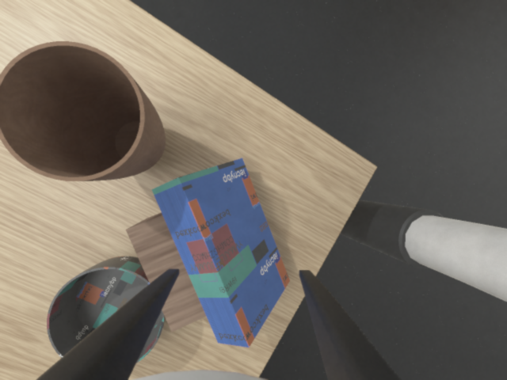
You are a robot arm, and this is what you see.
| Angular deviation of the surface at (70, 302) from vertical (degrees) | 5 |
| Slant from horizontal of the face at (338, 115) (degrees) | 0 |
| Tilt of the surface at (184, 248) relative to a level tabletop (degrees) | 41 |
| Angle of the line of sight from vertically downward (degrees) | 9 |
